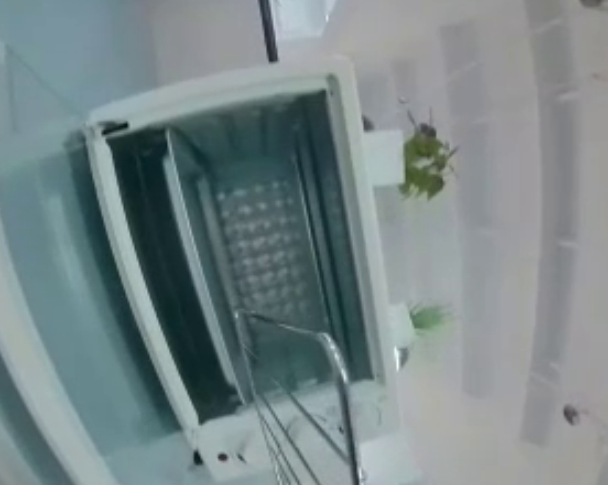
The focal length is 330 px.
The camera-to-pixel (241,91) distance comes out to 323 mm.
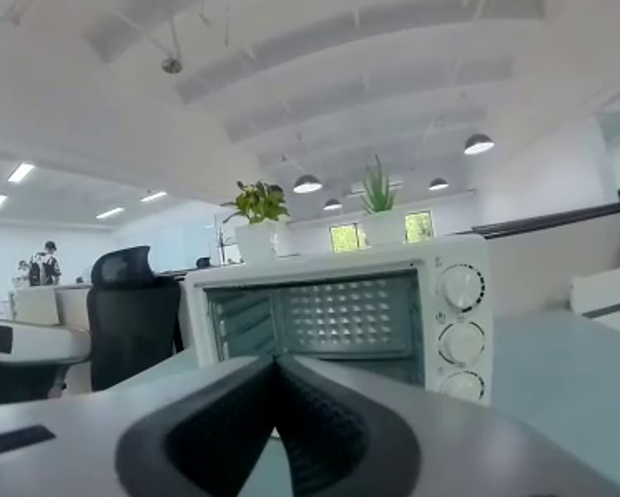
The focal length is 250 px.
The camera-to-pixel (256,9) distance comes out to 1936 mm.
